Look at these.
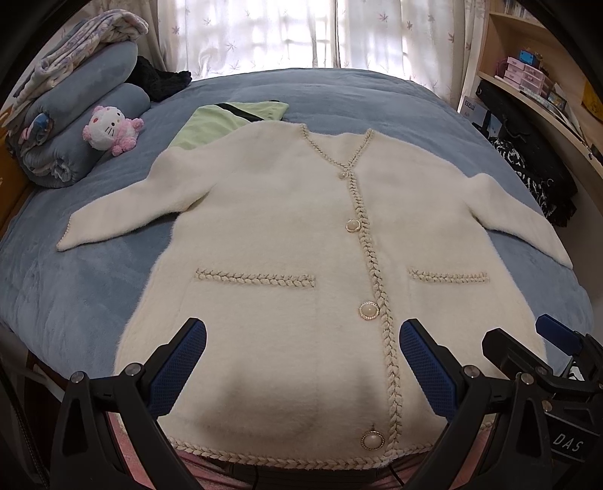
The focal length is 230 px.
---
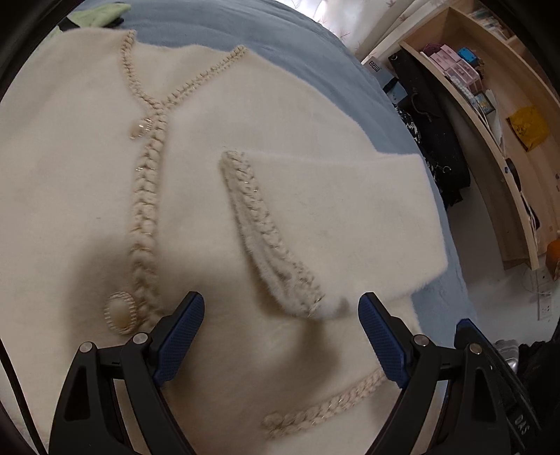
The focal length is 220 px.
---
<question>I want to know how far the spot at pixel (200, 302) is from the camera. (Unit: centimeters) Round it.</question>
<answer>around 10 centimeters</answer>
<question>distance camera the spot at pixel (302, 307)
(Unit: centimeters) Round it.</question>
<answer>around 13 centimeters</answer>
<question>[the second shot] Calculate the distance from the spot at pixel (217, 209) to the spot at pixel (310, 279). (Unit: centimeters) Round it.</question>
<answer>around 8 centimeters</answer>
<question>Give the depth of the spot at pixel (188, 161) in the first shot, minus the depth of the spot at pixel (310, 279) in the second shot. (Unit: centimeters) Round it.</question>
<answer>25 centimeters</answer>
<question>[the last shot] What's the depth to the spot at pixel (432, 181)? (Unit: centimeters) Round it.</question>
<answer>around 45 centimeters</answer>
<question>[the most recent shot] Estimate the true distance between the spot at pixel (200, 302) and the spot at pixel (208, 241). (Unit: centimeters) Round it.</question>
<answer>around 4 centimeters</answer>
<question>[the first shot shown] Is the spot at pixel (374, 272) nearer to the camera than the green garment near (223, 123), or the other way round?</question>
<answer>the spot at pixel (374, 272)</answer>
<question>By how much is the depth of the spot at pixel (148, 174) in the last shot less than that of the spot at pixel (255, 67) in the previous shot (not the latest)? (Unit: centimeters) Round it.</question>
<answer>91 centimeters</answer>
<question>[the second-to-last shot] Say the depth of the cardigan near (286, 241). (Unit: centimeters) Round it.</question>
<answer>around 31 centimeters</answer>
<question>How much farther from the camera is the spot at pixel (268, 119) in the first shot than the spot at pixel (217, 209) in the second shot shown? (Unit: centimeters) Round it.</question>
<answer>37 centimeters</answer>
